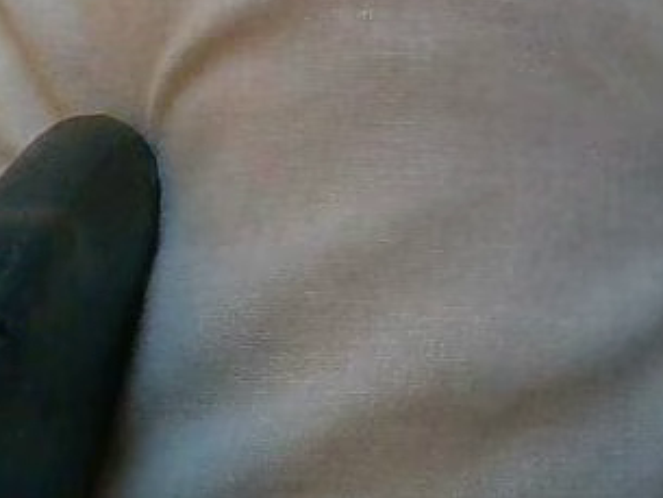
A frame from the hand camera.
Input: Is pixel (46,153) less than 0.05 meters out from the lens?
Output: No.
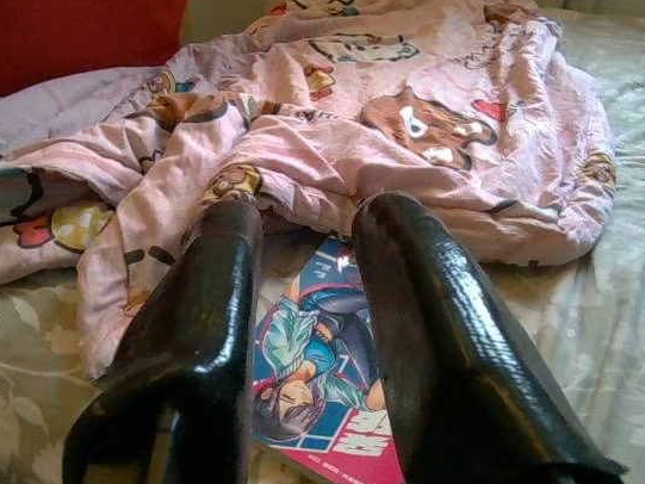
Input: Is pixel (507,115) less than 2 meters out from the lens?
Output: Yes.
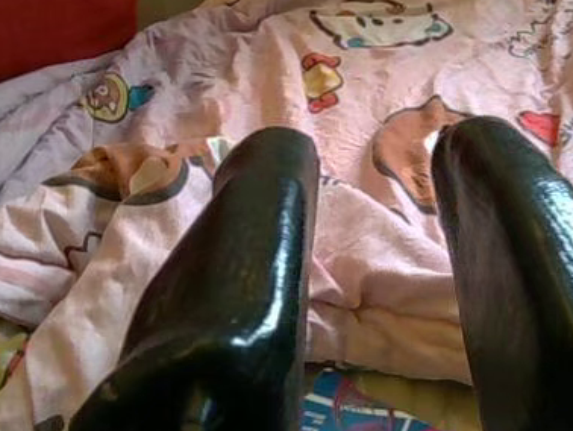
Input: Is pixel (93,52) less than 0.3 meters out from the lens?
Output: No.
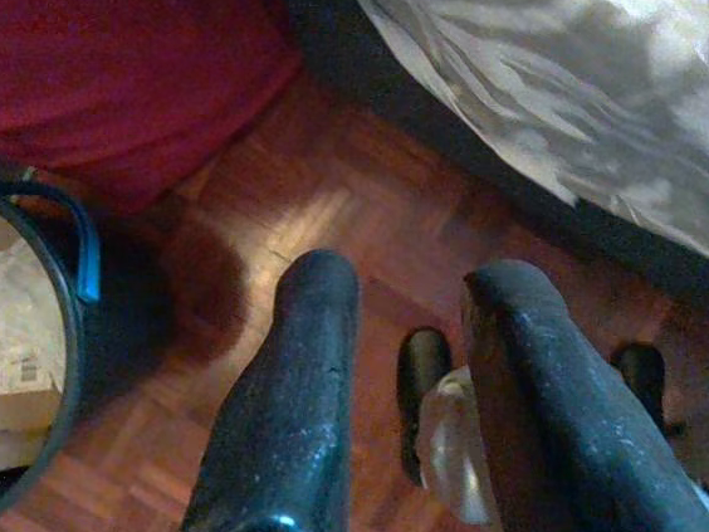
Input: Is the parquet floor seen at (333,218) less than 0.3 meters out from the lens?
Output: No.
